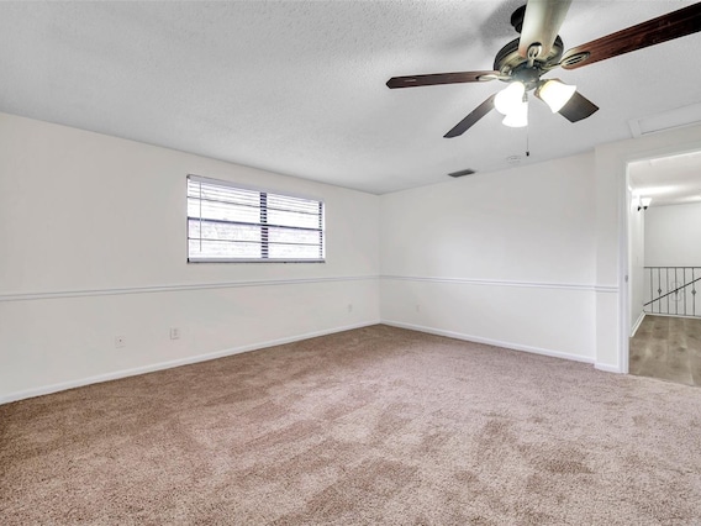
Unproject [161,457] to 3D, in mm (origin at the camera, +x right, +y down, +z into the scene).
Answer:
(-1089, 1122, 1966)

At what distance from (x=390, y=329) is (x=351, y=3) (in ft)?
14.8

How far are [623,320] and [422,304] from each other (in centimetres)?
254

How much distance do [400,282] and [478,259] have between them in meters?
1.41

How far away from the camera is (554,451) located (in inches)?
75.6

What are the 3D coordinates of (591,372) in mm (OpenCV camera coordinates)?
(2416, 1090, 3234)

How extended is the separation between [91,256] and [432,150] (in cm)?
343

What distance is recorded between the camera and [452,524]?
1414 millimetres

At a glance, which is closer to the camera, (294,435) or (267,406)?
(294,435)

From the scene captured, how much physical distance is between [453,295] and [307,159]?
9.07ft

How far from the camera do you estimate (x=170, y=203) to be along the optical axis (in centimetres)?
359

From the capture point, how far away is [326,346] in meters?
4.35

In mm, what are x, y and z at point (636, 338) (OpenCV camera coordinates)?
(4087, 1082, 4598)

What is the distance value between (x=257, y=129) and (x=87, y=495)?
269 cm

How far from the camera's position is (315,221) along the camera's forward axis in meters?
4.97

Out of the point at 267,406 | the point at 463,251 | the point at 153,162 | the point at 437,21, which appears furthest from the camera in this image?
the point at 463,251

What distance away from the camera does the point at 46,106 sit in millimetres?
2625

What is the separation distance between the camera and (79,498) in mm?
1649

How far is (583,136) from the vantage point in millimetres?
3062

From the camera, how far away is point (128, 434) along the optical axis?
224cm

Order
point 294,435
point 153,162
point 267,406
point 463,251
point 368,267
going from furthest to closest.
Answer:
point 368,267 > point 463,251 > point 153,162 > point 267,406 > point 294,435

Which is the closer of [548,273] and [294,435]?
[294,435]

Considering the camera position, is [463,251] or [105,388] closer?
[105,388]
